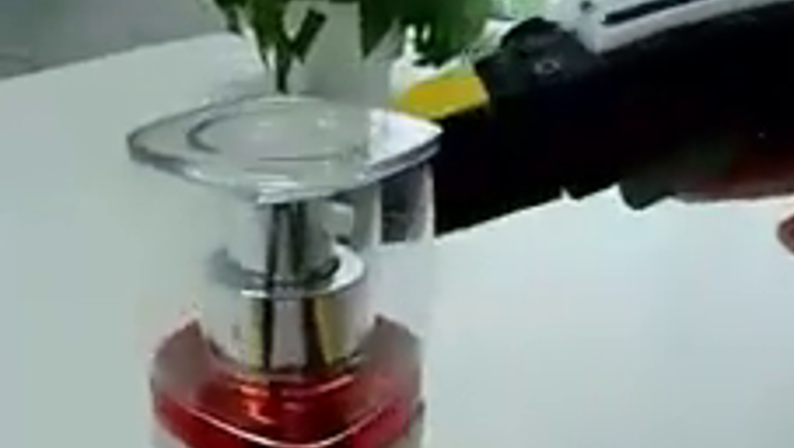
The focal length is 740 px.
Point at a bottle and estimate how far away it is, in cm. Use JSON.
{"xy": [288, 390], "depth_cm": 10.8}
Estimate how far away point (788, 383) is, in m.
0.358
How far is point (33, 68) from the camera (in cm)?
296.6
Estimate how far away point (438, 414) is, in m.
0.327
